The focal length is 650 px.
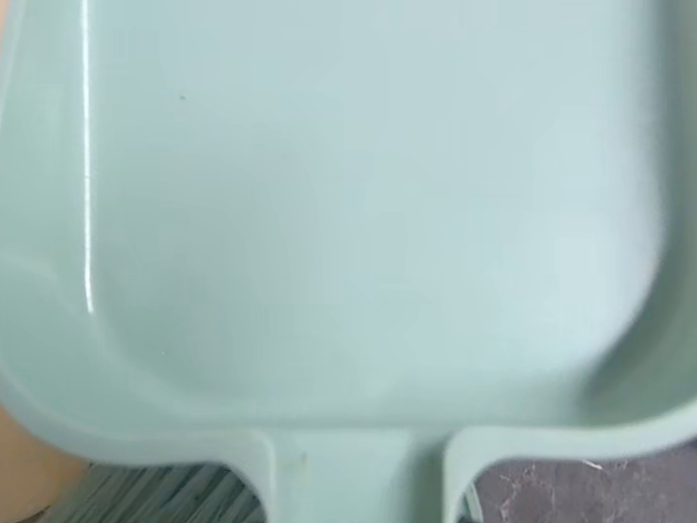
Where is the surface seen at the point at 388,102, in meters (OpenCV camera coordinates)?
(0.009, -0.032, 0.133)

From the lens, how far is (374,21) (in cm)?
13.5

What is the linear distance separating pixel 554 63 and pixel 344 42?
0.044 metres

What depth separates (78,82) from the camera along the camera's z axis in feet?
0.446

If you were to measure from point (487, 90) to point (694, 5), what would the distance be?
1.71 inches

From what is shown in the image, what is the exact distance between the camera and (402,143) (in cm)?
13.1

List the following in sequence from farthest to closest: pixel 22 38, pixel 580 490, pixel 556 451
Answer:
pixel 580 490 > pixel 22 38 > pixel 556 451

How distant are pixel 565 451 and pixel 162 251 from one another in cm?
8.5

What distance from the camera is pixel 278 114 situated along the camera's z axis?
0.134 meters

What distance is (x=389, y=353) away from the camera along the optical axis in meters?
0.127

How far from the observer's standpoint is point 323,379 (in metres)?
0.127

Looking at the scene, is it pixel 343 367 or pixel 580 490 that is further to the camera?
pixel 580 490

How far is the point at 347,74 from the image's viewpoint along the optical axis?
0.440 ft

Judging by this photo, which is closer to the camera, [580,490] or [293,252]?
[293,252]

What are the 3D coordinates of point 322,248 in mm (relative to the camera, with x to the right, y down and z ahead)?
(-5, -3, 131)

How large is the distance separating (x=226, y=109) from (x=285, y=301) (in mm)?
40

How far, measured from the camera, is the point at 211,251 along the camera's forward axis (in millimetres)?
133

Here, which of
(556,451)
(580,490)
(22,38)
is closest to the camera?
(556,451)

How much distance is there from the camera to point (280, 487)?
85 mm

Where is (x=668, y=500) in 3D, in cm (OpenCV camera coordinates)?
(13.6, 9.3, 28.2)

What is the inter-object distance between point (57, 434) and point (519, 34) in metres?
0.108

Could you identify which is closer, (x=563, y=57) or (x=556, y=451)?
(x=556, y=451)

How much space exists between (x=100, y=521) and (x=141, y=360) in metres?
0.234
